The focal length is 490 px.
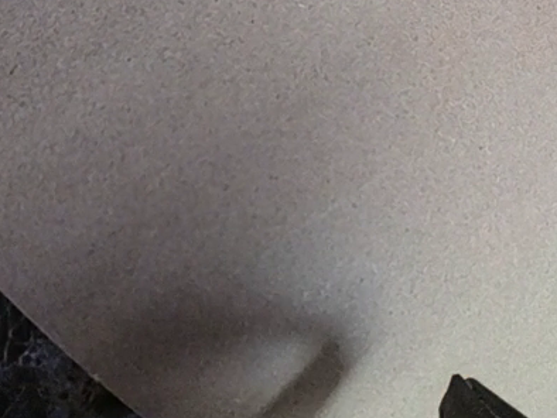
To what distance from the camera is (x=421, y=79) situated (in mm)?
129

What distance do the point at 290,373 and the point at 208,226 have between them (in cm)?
4.4

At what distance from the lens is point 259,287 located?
0.373 feet

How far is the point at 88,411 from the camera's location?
101 mm

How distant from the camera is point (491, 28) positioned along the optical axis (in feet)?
0.46

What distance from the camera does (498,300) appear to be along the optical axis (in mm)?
146

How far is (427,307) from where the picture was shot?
13.4cm

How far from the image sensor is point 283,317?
0.382 ft

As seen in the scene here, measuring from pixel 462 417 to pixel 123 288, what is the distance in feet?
0.25

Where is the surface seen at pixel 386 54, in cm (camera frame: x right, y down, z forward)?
(3.0, -4.1, 12.4)

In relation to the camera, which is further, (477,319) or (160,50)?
(477,319)

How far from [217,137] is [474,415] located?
0.08 m

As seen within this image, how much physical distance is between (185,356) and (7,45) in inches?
3.17

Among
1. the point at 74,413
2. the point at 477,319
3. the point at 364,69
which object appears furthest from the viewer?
the point at 477,319

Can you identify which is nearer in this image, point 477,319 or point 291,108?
point 291,108

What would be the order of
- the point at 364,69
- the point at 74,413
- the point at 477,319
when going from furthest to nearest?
the point at 477,319
the point at 364,69
the point at 74,413

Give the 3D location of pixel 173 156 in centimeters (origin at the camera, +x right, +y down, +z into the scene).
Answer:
(-2.3, -1.2, 10.4)

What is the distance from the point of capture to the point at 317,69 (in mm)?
116

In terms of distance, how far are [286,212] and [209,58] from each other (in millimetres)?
40

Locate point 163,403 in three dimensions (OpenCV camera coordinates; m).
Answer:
(-0.026, 0.046, 0.107)

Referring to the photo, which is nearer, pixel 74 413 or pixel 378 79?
pixel 74 413

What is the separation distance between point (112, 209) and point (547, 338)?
0.515ft

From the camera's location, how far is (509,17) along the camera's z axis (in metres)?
0.14
